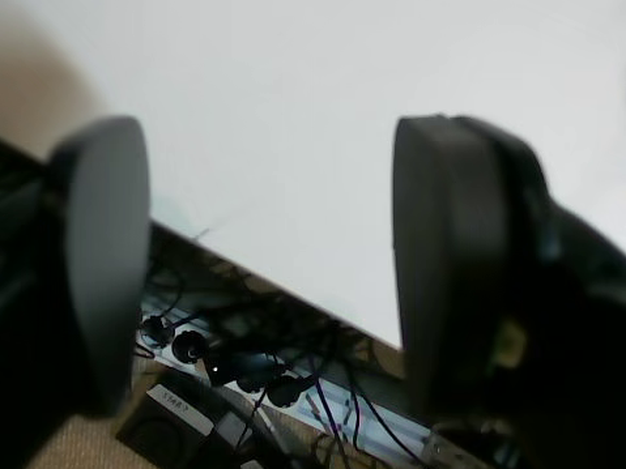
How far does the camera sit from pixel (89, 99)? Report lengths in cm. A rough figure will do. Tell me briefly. Somewhere near 18 centimeters.
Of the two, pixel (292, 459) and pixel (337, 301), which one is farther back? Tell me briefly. That's pixel (292, 459).
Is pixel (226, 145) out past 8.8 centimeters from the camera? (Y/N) Y
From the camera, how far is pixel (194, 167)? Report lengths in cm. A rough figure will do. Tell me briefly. Looks like 19 centimeters.
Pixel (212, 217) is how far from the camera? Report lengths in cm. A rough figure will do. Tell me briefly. It's about 19 centimeters away.
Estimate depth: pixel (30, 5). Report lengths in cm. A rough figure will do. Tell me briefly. I'd estimate 18 centimeters.
